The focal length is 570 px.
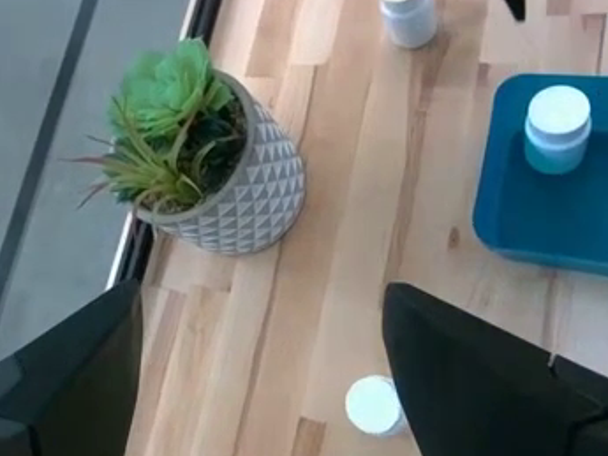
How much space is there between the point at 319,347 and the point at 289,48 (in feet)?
0.970

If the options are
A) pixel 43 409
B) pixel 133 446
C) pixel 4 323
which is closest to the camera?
pixel 43 409

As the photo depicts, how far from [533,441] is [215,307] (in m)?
0.468

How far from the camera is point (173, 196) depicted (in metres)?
0.406

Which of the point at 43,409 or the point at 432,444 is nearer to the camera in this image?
the point at 43,409

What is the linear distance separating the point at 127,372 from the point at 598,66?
1.602 ft

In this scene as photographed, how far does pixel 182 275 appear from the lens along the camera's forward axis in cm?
54.3

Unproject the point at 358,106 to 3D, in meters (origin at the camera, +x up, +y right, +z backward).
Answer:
(0.112, 0.047, -0.533)

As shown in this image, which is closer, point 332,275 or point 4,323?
point 332,275

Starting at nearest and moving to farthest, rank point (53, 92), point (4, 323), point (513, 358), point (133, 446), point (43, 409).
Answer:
point (43, 409) < point (513, 358) < point (133, 446) < point (4, 323) < point (53, 92)

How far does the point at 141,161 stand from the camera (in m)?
0.391

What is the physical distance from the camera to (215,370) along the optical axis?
1.662 feet

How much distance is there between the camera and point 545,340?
17.27 inches

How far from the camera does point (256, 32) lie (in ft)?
1.943

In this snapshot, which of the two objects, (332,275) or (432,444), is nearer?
(432,444)

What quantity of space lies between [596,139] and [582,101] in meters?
0.073

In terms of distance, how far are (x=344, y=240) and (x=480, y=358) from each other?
16.70 inches

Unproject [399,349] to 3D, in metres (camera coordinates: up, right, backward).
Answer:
(-0.021, 0.016, -0.103)

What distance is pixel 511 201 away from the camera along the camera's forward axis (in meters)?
0.470

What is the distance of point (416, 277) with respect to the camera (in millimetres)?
477

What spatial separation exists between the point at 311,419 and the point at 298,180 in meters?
0.199

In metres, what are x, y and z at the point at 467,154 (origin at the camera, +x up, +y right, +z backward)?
(0.061, 0.131, -0.491)

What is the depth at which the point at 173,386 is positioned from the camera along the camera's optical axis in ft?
1.689
